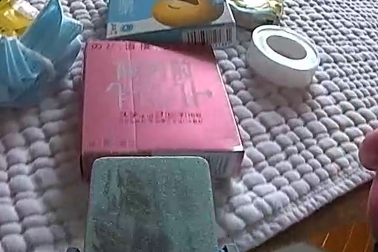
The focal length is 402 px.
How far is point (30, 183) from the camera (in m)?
0.185
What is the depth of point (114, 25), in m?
0.235
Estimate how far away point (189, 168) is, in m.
0.130
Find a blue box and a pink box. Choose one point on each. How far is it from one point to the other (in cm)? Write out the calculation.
Blue box: pixel (168, 2), depth ≈ 24.0 cm
Pink box: pixel (158, 100), depth ≈ 19.7 cm
Offset in the image plane ≈ 7.2 cm
Depth offset = 24.0 - 19.7 = 4.3 cm
Straight-line distance = sqrt(offset in the image plane^2 + depth offset^2) = sqrt(7.2^2 + 4.3^2) = 8.4 cm
